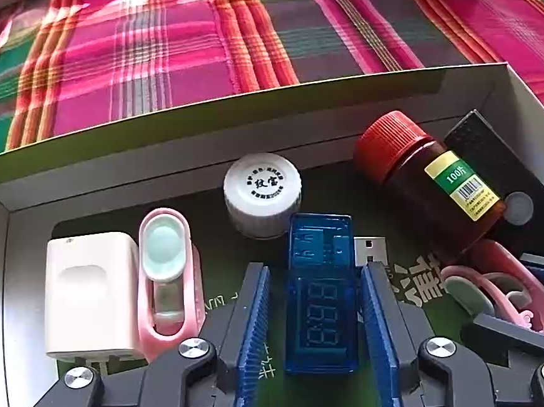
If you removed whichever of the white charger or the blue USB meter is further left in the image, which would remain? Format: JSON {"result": "the blue USB meter"}
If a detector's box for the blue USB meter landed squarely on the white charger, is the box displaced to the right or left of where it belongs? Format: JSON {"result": "left"}
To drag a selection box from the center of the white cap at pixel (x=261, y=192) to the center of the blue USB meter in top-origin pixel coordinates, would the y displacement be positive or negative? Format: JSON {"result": "positive"}
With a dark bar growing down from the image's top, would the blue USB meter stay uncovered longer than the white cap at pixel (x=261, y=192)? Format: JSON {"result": "yes"}
